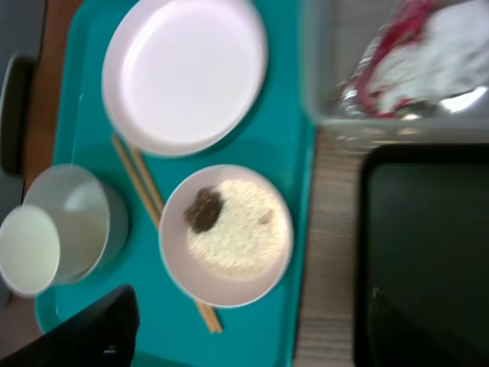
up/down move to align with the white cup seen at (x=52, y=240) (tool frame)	down by 93 mm
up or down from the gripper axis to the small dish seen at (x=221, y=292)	down
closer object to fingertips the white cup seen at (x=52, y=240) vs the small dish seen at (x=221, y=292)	the small dish
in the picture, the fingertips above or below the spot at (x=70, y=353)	above
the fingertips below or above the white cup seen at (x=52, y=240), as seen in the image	below
